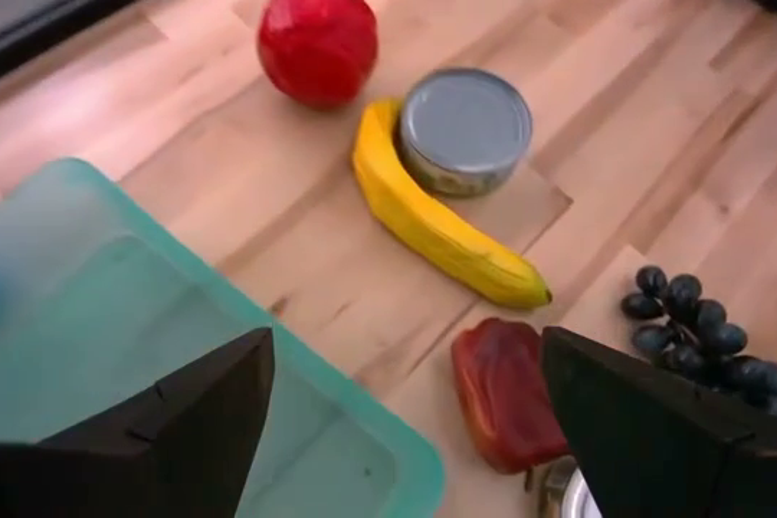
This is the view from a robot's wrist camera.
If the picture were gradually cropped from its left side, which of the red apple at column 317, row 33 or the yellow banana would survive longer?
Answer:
The yellow banana.
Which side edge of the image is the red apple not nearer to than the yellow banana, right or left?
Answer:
Right.
